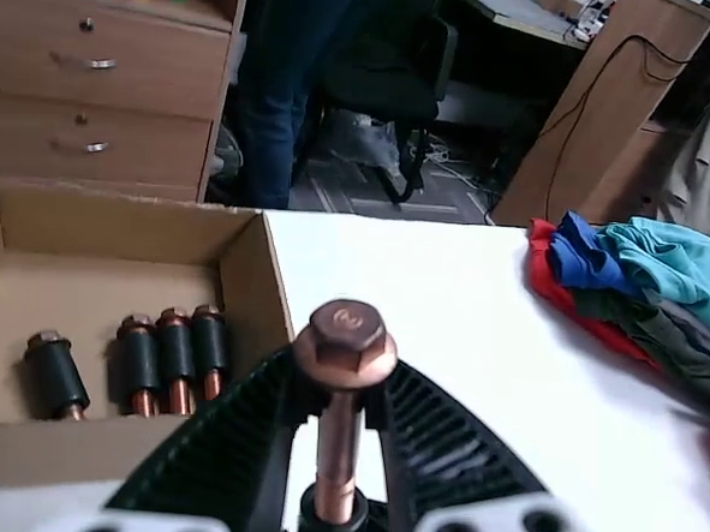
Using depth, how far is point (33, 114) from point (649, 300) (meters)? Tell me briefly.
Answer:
The 3D distance between point (33, 114) and point (649, 300) comes to 1.26 m.
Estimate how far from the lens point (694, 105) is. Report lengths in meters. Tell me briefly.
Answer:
The estimated depth of point (694, 105) from the camera is 1.73 m.
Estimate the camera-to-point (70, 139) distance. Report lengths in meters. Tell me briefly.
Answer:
Looking through the camera, point (70, 139) is about 1.26 m away.
